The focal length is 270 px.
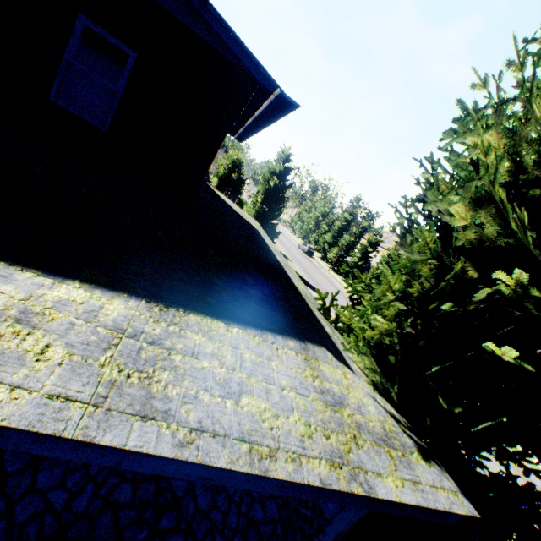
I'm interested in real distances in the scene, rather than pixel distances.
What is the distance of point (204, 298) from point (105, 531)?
11.6 feet

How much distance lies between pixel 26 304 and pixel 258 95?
591 cm

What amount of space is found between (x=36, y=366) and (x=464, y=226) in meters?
6.45

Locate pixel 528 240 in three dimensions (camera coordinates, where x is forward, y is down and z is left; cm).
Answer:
(352, -39, -336)

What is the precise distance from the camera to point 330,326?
23.6 feet

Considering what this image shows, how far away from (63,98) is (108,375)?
16.4m

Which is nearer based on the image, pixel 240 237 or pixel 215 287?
pixel 215 287

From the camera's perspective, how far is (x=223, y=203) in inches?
515

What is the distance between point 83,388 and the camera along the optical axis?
2191 millimetres

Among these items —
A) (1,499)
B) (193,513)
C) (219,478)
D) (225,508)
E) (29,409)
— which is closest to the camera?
(29,409)

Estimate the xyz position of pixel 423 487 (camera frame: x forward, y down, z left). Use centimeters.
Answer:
(354, 284, -200)

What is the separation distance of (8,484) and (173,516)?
238 centimetres

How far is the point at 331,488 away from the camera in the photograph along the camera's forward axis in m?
2.77

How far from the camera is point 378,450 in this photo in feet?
11.8

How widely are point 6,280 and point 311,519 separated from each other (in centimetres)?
699

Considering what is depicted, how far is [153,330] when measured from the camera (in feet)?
9.93

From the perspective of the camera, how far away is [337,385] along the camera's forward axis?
4.20 metres

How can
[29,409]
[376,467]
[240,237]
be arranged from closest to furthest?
[29,409]
[376,467]
[240,237]

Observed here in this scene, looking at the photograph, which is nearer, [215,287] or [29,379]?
[29,379]

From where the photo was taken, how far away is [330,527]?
4.58 m

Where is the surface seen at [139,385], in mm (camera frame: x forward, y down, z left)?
(2467, 1052, 1191)

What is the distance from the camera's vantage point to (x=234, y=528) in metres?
4.73

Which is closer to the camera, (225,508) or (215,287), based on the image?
(215,287)
